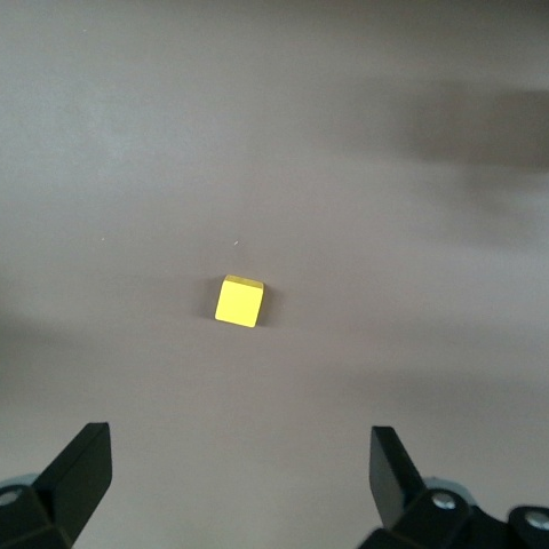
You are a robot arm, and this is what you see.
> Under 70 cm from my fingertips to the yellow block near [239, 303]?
Yes
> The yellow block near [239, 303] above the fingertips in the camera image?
Yes
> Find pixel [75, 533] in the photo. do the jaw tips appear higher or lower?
Higher
